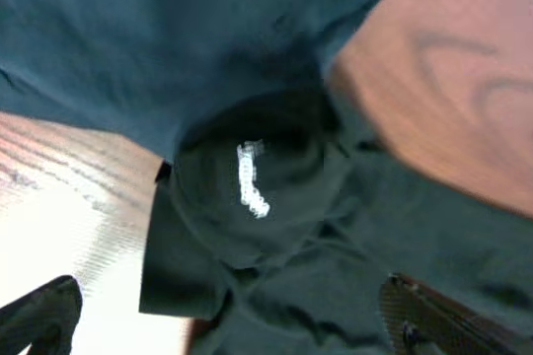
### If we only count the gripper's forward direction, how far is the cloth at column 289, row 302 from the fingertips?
174 mm

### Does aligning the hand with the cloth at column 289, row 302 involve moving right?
yep

